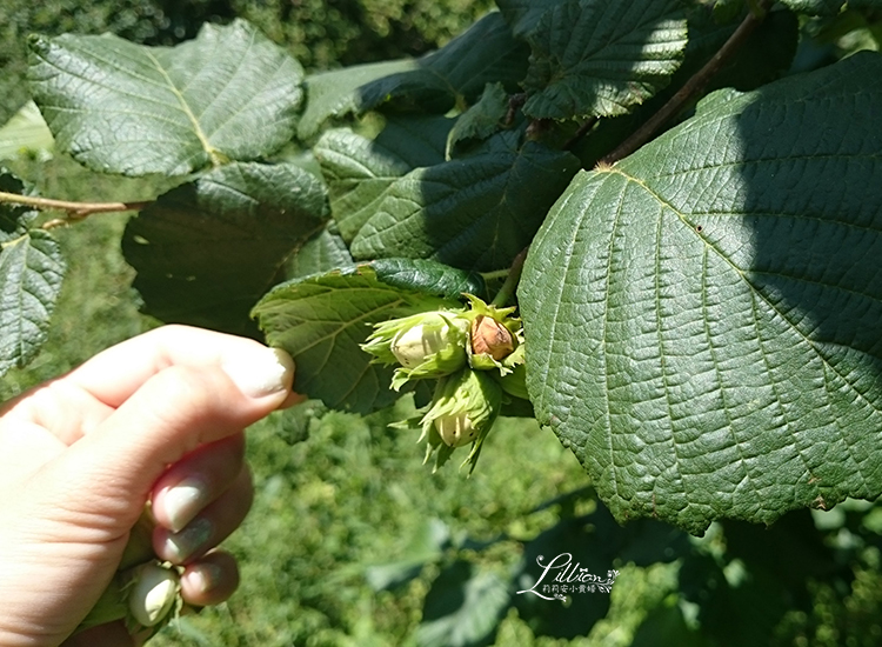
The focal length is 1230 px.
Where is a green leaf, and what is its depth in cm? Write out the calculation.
Pixel: (167, 98)
Edge pixels: (35, 98), (299, 100)
Size in pixels = √((299 - 35)² + (100 - 98)²) = 264 px
Physical size ≈ 6.6 cm
Distance = focal length × physical size / size in pixels = 1230 × 6.6 / 264 = 30.8 cm
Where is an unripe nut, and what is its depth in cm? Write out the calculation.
Pixel: (153, 593)
Edge pixels: (141, 625), (162, 566)
Size in pixels = √((162 - 141)² + (625 - 566)²) = 63 px
Physical size ≈ 1.5 cm
Distance = focal length × physical size / size in pixels = 1230 × 1.5 / 63 = 29.3 cm
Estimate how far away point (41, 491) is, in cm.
27.7
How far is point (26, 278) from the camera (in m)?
0.293
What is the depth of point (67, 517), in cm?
27.7
